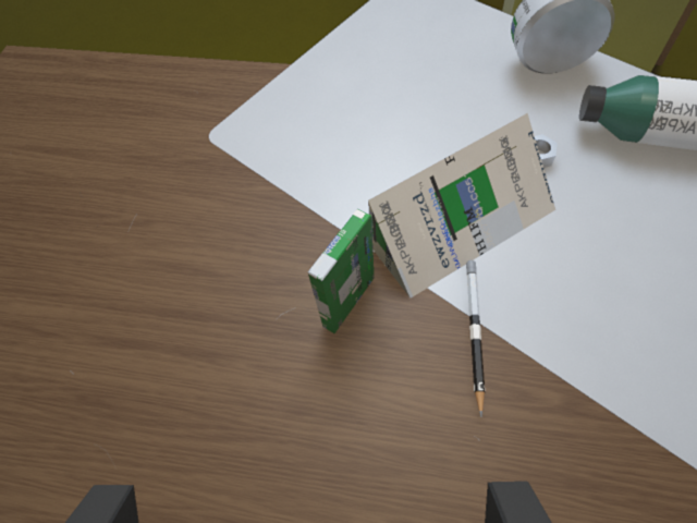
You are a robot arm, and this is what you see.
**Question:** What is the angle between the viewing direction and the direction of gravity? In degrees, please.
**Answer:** 30

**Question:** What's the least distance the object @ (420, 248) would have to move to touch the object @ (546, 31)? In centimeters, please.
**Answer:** 11

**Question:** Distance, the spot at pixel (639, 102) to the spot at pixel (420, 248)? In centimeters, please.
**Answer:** 22

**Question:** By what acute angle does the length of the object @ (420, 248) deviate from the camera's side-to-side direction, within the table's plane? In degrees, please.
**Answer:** 32

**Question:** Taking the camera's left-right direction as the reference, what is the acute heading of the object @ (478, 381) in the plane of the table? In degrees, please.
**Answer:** 87

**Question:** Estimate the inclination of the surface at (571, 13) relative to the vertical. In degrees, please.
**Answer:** 0

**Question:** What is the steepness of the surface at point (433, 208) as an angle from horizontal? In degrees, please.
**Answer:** 48

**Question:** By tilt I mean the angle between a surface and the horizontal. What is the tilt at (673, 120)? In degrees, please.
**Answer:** 59

